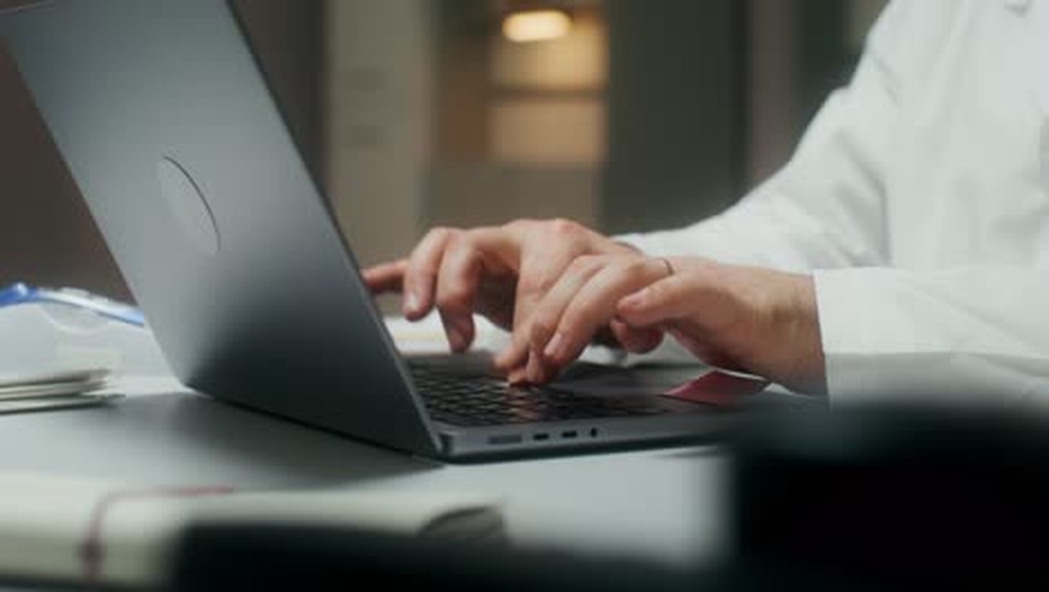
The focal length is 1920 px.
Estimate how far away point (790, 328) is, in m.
1.010
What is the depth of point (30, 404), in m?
0.989
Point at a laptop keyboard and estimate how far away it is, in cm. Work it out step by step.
Pixel: (514, 400)
Edges: (420, 393), (669, 411)
Size in pixels = √((669 − 420)² + (411 − 393)²) = 250 px
True size ≈ 12.5 cm
Depth = focal length × true size / size in pixels = 1920 × 12.5 / 250 = 96.0 cm
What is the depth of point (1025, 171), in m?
1.351
